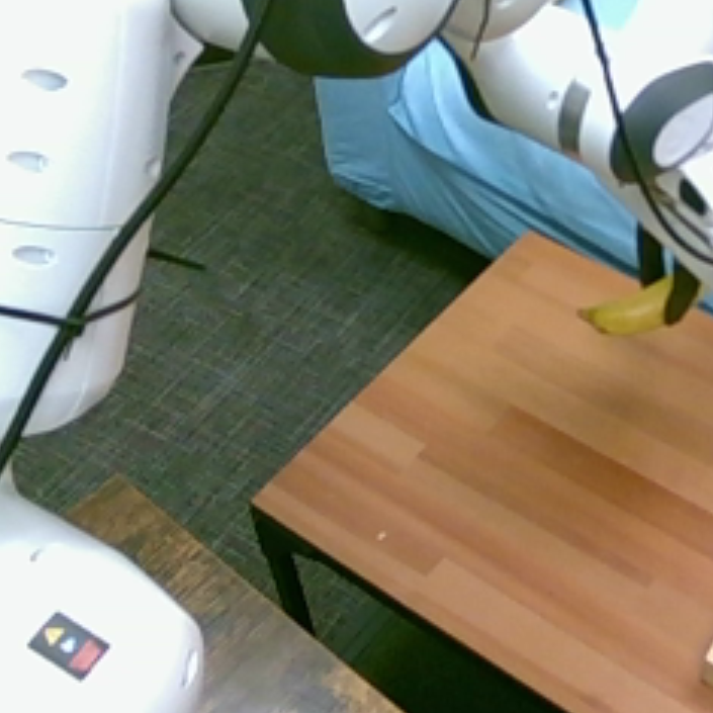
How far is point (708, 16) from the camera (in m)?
0.851
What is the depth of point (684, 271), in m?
1.042
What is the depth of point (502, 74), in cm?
86.7
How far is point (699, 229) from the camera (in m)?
0.983
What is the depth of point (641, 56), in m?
0.839
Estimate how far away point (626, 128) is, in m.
0.829
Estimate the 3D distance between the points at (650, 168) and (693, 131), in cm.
4.1
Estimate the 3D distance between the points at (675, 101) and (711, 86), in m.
0.038
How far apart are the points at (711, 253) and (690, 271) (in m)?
0.071
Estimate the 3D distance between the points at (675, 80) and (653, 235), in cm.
25.1
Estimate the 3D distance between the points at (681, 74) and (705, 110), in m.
0.034
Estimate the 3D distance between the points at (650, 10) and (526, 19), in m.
0.237
